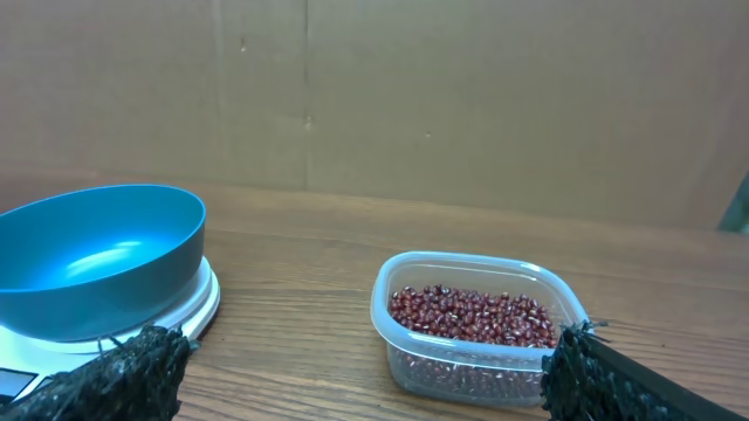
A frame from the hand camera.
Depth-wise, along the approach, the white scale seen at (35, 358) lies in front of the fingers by 13.5 centimeters.
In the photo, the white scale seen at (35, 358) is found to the left of the gripper.
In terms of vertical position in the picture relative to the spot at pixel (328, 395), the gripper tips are further up.
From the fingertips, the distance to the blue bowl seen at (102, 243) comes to 38.2 centimeters.
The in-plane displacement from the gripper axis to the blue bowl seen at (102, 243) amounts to 26.7 centimeters to the left and 11.5 centimeters down.
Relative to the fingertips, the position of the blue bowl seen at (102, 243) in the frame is higher.
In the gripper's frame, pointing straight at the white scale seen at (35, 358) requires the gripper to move down.
